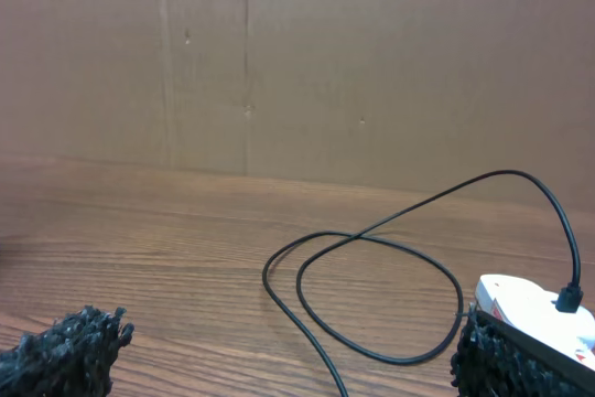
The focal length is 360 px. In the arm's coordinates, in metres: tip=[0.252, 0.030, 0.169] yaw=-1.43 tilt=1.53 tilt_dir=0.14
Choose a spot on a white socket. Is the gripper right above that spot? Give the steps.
White socket: pixel (537, 309)
Spot straight below the gripper: below the image
Error right in the image ≈ 0.200 m
Error up in the image ≈ 0.145 m
Image right, in the arm's axes = (cos(yaw), sin(yaw)) = (cos(-1.43), sin(-1.43)) = (0.140, -0.990)
Image up, in the arm's axes = (-sin(yaw), cos(yaw)) = (0.990, 0.140)
Move = error right × image right + error up × image up = 0.200 × (0.140, -0.990) + 0.145 × (0.990, 0.140) = (0.172, -0.178) m
Goal = tip + move = (0.252, 0.030) + (0.172, -0.178) = (0.424, -0.148) m
Length of the move = √(0.172² + (-0.178)²) = 0.248 m
Lined up (within 0.02 m)? 0.248 ≥ 0.02, so no
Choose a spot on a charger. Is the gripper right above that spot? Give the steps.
Charger: pixel (360, 234)
Spot straight below the gripper: below the image
Error right in the image ≈ 0.095 m
Error up in the image ≈ 0.331 m
Image right, in the arm's axes = (cos(yaw), sin(yaw)) = (cos(-1.43), sin(-1.43)) = (0.140, -0.990)
Image up, in the arm's axes = (-sin(yaw), cos(yaw)) = (0.990, 0.140)
Move = error right × image right + error up × image up = 0.095 × (0.140, -0.990) + 0.331 × (0.990, 0.140) = (0.341, -0.048) m
Goal = tip + move = (0.252, 0.030) + (0.341, -0.048) = (0.593, -0.018) m
Length of the move = √(0.341² + (-0.048)²) = 0.344 m
Lined up (within 0.02 m)? 0.344 ≥ 0.02, so no
